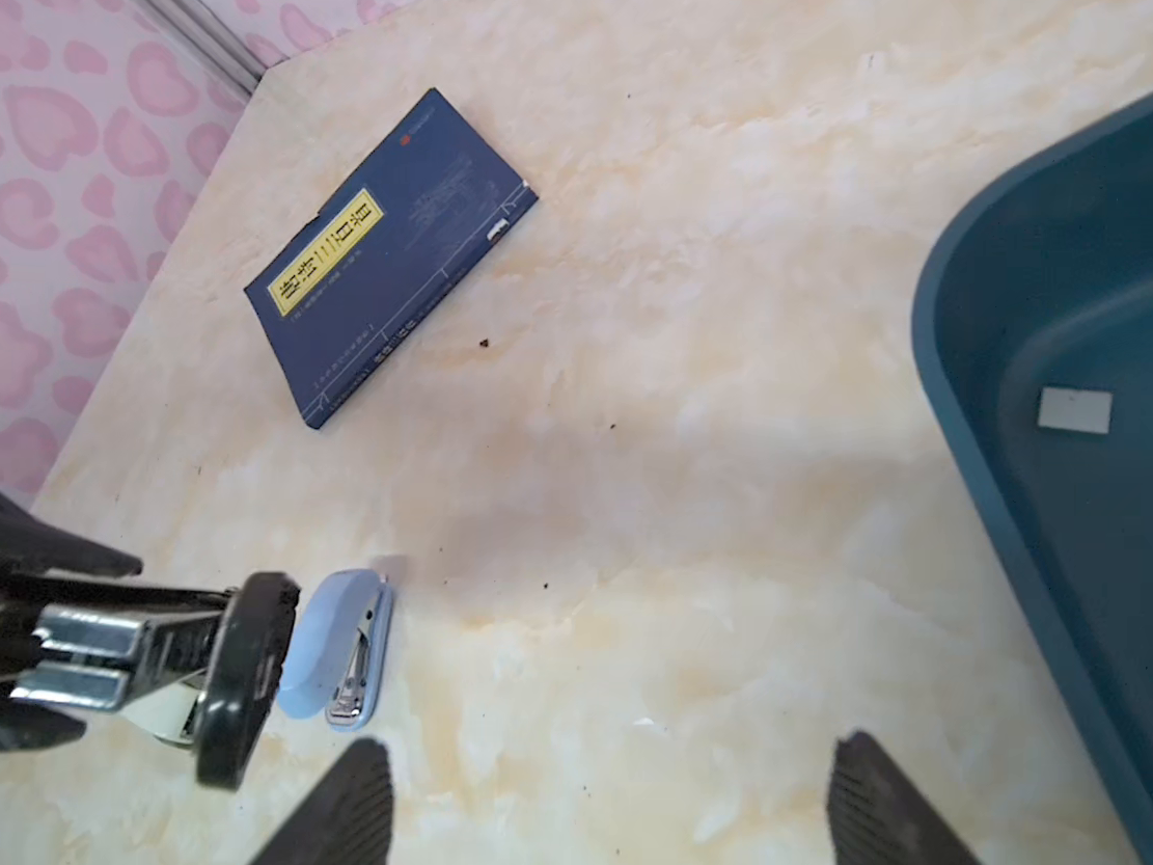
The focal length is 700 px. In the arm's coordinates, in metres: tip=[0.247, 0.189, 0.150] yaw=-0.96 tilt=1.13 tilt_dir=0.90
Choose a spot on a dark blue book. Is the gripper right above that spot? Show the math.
Dark blue book: pixel (433, 195)
Going straight down, the gripper lands at: (857, 818)
Gap right in the image: about -0.192 m
Gap up in the image: about 0.321 m
Image right, in the arm's axes = (cos(yaw), sin(yaw)) = (cos(-0.96), sin(-0.96)) = (0.574, -0.819)
Image up, in the arm's axes = (-sin(yaw), cos(yaw)) = (0.819, 0.574)
Move = gap right * image right + gap up * image up = -0.192 * (0.574, -0.819) + 0.321 * (0.819, 0.574) = (0.153, 0.342) m
New position = tip + move = (0.247, 0.189) + (0.153, 0.342) = (0.400, 0.531) m
Length of the move = sqrt(0.153^2 + 0.342^2) = 0.375 m
Lined up (within 0.02 m)? 0.375 >= 0.02, so no
